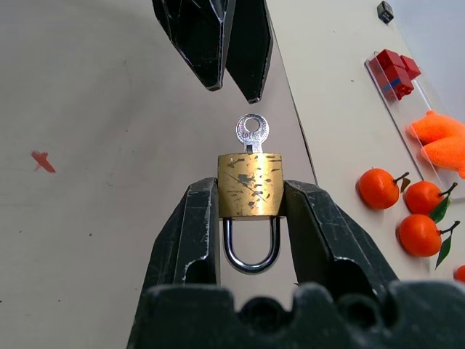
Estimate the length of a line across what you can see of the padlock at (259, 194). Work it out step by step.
Real size ≈ 2.2 cm
Edges: (219, 194), (282, 194)
Size in the image = 282 − 219 = 63 px
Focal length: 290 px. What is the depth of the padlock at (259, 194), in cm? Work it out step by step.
Depth = focal length × real size / size in the image = 290 × 2.2 / 63 = 10.1 cm
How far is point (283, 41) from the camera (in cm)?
35.2
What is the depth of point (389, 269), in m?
0.062
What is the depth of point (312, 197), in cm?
8.4
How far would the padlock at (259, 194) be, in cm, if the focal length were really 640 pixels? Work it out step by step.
Depth = focal length × real size / size in the image = 640 × 2.2 / 63 = 22.3 cm
